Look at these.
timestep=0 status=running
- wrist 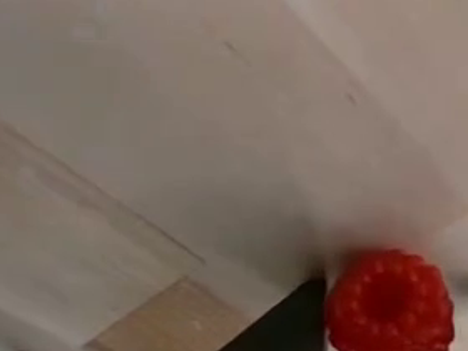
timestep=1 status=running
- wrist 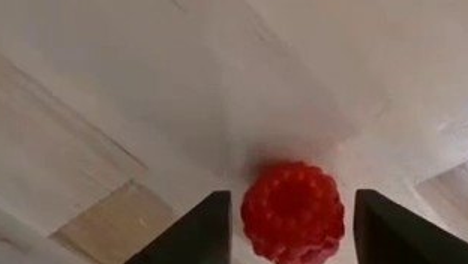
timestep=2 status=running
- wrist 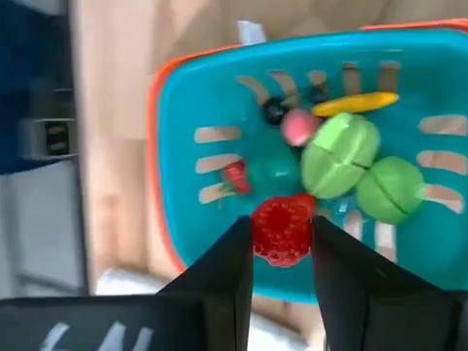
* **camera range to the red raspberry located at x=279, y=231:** 4 inches.
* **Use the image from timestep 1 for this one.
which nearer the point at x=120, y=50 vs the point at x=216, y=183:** The point at x=120, y=50.
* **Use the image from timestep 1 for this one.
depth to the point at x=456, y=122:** 4 inches.
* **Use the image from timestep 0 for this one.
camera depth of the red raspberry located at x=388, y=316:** 4 inches.
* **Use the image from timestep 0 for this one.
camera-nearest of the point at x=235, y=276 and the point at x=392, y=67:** The point at x=392, y=67.
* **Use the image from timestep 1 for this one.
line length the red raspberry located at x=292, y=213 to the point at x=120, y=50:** 2 inches.
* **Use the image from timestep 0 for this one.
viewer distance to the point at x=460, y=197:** 3 inches.
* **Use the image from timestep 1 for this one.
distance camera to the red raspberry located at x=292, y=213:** 4 inches.
